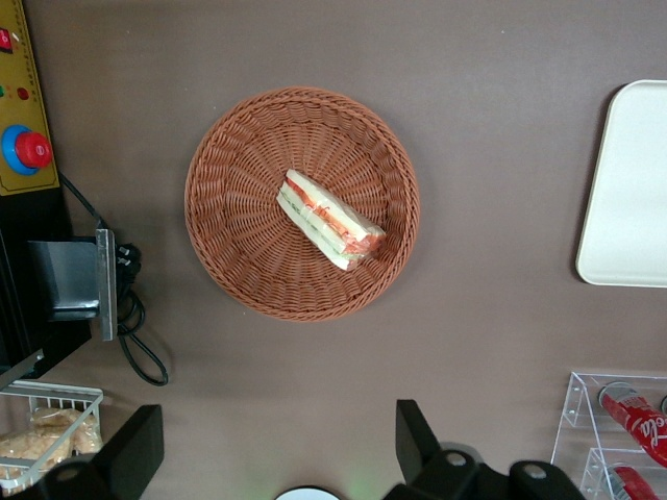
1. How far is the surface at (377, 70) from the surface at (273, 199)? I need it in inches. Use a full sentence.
The 3D distance between the surface at (377, 70) and the surface at (273, 199) comes to 8.4 inches.
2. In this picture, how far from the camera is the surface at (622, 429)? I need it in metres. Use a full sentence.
The depth of the surface at (622, 429) is 0.629 metres.
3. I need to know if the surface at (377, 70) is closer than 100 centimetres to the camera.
Yes.
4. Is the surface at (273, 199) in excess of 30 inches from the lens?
No.
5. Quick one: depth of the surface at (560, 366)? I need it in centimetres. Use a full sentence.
From where the picture was taken, the surface at (560, 366) is about 60.5 centimetres away.
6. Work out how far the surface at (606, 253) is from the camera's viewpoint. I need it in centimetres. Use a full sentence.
From the lens, the surface at (606, 253) is about 55.6 centimetres away.
